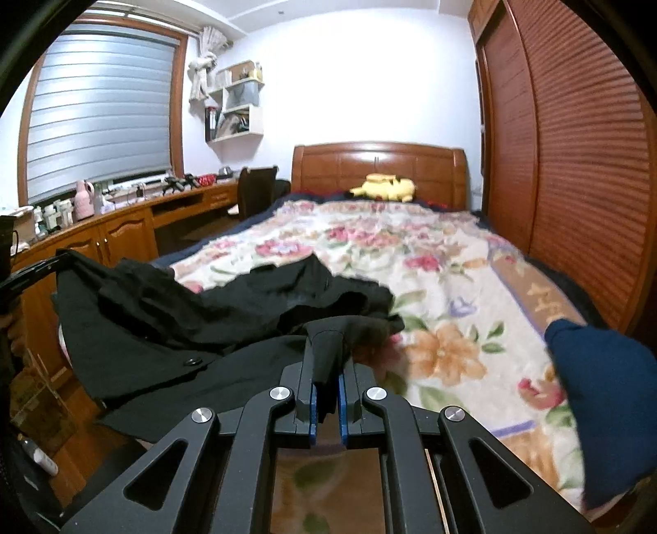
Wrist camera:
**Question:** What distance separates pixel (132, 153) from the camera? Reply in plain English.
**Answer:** It's roughly 135 cm from the lens.

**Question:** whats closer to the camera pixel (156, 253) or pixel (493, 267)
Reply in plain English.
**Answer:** Should be pixel (493, 267).

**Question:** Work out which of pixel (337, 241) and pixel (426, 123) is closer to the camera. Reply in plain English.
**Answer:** Going with pixel (337, 241).

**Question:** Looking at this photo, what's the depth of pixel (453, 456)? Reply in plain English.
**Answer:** Maybe 5 cm.

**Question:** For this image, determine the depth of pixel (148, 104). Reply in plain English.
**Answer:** The camera is 131 cm from pixel (148, 104).

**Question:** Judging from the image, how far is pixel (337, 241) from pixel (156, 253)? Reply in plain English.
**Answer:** It's about 114 cm.

